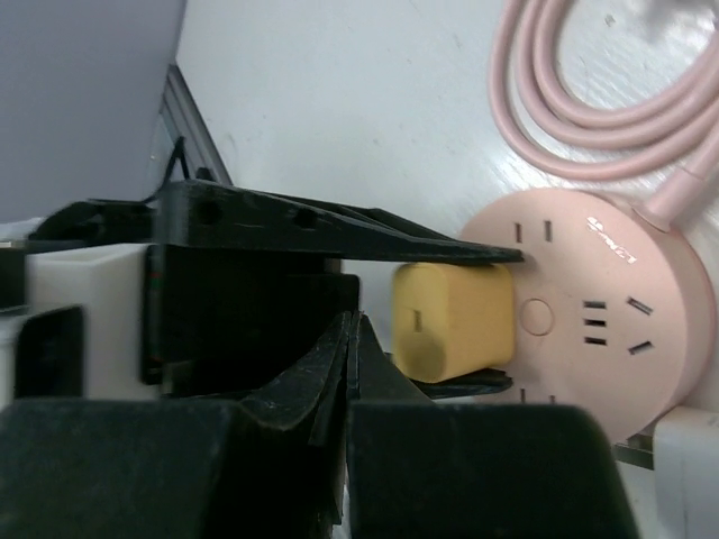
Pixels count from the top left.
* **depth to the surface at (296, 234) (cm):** 15.3
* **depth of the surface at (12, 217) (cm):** 64.1
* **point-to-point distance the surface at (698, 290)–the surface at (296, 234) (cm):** 13.4
